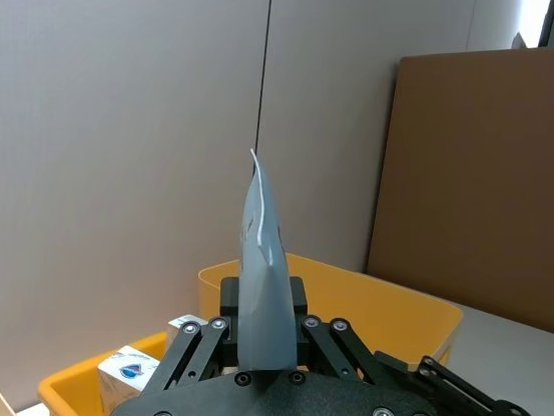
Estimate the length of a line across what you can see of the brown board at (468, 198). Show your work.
Actual size: about 51.8 cm
Endpoints: (468, 53), (468, 305)
Apparent size = 305 - 53 = 252 px
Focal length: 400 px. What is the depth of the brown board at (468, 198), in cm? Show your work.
Distance = focal length * actual size / apparent size = 400 * 51.8 / 252 = 82.2 cm
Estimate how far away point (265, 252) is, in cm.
14.1
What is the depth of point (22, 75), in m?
0.350
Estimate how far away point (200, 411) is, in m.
0.124
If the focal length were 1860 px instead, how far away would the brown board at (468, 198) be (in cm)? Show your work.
Distance = focal length * actual size / apparent size = 1860 * 51.8 / 252 = 382.3 cm
